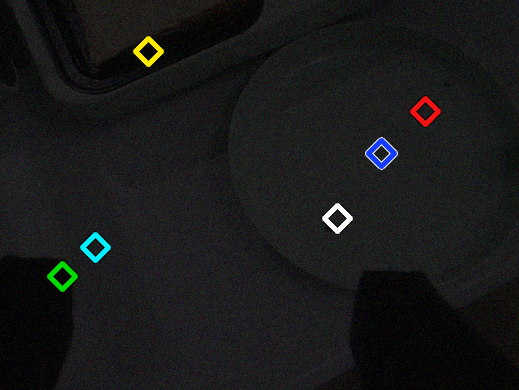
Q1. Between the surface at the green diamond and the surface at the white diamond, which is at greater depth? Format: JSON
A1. {"answer": "surface at the white diamond"}

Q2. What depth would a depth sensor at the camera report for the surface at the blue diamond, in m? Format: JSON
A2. {"answer_m": 0.378}

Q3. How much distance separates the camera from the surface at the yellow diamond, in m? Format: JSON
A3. {"answer_m": 0.339}

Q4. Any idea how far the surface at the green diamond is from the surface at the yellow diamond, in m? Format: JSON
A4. {"answer_m": 0.258}

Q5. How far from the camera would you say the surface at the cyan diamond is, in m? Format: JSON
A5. {"answer_m": 0.361}

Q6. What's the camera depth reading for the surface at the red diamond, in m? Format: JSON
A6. {"answer_m": 0.388}

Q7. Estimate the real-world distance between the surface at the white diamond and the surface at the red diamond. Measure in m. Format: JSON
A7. {"answer_m": 0.096}

